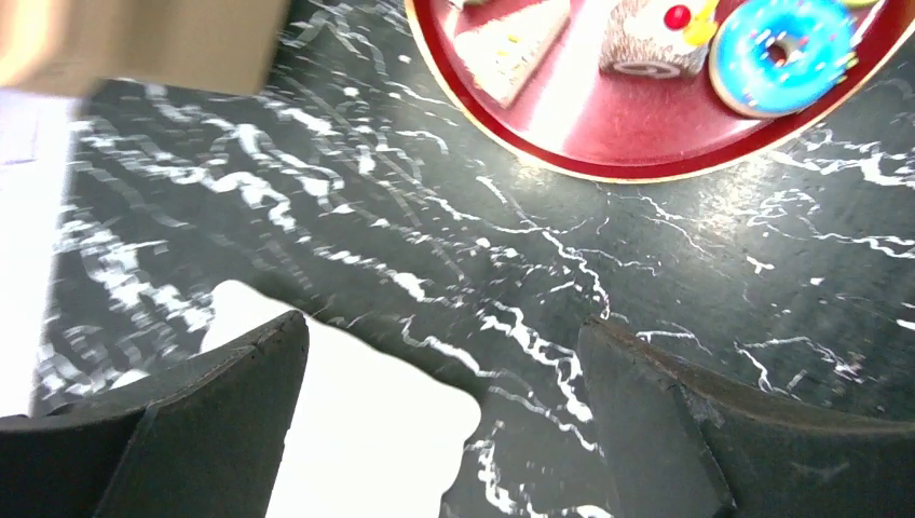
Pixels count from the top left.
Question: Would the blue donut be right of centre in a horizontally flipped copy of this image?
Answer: no

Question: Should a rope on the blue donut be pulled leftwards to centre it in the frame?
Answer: yes

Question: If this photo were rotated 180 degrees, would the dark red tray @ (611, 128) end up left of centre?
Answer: yes

